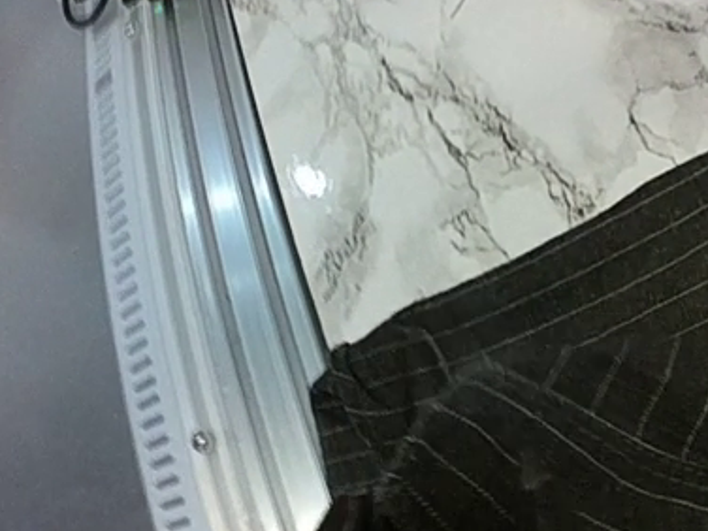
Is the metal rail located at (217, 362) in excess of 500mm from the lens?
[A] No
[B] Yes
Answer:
A
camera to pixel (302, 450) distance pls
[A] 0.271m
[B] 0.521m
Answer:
A
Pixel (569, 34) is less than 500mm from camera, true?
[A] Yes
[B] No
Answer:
A
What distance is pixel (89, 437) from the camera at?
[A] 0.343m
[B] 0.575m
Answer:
A
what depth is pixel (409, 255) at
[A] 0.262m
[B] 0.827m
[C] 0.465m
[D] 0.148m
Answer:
A
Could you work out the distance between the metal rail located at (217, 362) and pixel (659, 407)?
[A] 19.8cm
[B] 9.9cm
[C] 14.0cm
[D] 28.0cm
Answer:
A
